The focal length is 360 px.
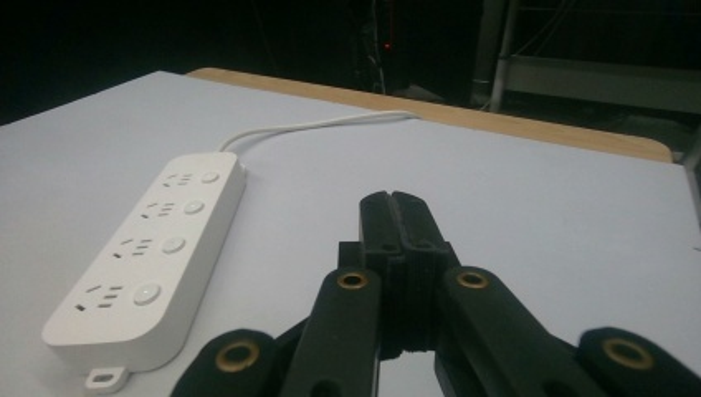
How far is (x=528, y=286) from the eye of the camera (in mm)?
247

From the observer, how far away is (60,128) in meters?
0.503

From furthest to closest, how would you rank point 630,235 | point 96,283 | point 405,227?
point 630,235, point 96,283, point 405,227

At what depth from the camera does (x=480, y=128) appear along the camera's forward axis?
18.48 inches

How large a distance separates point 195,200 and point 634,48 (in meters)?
2.094

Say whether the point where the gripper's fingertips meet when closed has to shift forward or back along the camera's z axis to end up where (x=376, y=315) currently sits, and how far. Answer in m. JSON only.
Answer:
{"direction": "back", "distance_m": 0.051}

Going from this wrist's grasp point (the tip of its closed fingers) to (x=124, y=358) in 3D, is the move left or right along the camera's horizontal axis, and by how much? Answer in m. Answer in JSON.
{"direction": "left", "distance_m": 0.136}

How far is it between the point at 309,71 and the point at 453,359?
1710 millimetres

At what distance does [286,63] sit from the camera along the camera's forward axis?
1.560m

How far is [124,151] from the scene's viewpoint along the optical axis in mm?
436

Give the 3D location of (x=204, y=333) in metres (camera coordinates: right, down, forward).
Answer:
(-0.093, 0.087, 0.229)

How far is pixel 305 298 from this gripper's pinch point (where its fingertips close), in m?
0.154

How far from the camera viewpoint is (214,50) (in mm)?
1272

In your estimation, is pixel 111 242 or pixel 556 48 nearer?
pixel 111 242

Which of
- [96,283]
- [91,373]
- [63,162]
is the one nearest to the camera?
[91,373]

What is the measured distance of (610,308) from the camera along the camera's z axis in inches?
9.06

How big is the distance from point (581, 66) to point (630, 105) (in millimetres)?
258

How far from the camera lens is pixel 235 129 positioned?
47.0 cm

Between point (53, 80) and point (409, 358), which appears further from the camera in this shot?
point (53, 80)

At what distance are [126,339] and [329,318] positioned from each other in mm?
187

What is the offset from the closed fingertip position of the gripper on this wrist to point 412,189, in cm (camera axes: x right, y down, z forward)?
(5.1, -1.5, 23.3)

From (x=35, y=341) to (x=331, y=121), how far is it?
35.0 cm

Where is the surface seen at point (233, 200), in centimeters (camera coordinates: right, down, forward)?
(-10.5, 0.3, 32.5)

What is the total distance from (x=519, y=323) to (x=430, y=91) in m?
2.252

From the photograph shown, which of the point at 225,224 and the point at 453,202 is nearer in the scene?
the point at 225,224

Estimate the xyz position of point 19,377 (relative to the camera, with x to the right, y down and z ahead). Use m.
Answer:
(-0.194, 0.105, 0.210)

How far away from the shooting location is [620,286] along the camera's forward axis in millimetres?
243
